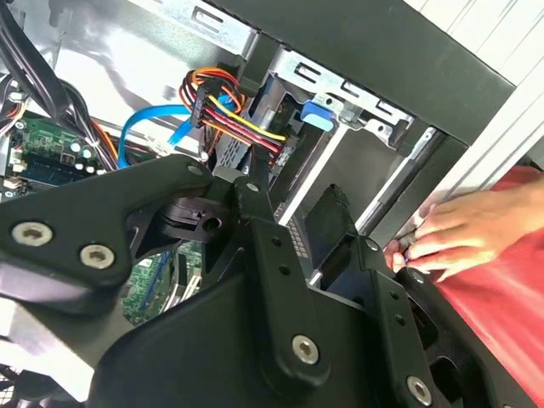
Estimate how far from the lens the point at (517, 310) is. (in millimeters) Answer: About 532 millimeters.
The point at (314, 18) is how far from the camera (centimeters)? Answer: 13.4 centimeters.
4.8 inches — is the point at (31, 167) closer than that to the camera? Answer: no
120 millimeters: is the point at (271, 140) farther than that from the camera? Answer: yes
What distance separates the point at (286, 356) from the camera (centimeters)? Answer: The depth is 6.2 centimeters.
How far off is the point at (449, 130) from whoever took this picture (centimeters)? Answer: About 17.9 centimeters from the camera.
